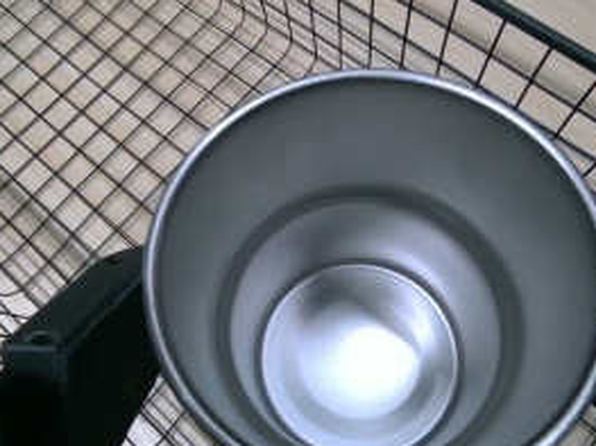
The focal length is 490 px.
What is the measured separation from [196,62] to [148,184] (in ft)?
0.19

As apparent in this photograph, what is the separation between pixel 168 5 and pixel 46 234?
0.11m

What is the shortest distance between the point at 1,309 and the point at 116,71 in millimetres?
105

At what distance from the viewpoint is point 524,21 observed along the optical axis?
0.11m

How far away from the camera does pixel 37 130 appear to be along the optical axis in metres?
0.20

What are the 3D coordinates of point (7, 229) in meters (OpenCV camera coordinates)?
(-0.111, 0.003, 0.191)

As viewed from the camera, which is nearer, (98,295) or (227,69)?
(98,295)

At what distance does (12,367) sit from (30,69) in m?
0.19

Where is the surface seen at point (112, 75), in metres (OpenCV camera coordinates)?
(-0.078, -0.062, 0.209)

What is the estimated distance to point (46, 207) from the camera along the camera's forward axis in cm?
19.2

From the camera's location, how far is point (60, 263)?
184 millimetres

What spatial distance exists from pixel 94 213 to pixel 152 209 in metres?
0.02

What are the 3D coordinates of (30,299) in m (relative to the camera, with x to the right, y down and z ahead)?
(-0.097, 0.028, 0.181)

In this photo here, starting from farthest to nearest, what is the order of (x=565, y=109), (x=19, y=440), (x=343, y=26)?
1. (x=343, y=26)
2. (x=565, y=109)
3. (x=19, y=440)

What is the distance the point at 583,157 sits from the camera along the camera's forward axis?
178mm

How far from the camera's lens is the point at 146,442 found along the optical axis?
161 millimetres

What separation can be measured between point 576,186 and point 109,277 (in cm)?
7.5

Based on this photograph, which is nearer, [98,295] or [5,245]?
[98,295]

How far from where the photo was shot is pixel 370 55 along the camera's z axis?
198 mm

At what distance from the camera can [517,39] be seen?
19.4 centimetres

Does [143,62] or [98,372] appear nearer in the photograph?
[98,372]

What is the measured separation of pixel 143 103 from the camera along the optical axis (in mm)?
203

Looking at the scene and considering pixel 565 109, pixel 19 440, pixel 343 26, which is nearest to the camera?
pixel 19 440
